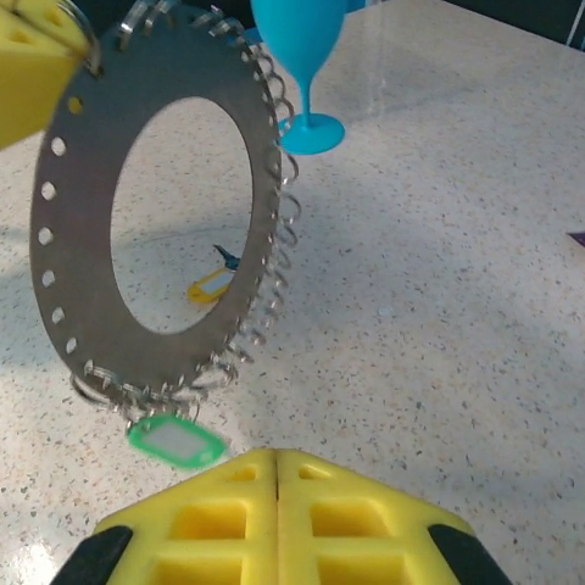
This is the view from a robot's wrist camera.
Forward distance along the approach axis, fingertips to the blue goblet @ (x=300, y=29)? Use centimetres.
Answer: 36.0 centimetres.
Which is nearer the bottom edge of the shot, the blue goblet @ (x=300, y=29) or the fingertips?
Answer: The fingertips are closer to the bottom edge than the blue goblet @ (x=300, y=29).
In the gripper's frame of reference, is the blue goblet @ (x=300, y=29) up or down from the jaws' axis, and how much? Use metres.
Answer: Shift 0.096 metres up.
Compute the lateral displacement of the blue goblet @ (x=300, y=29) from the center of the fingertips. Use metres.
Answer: That's 0.020 metres right.
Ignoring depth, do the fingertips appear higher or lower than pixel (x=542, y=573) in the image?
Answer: In the image, the fingertips appear higher than pixel (x=542, y=573).
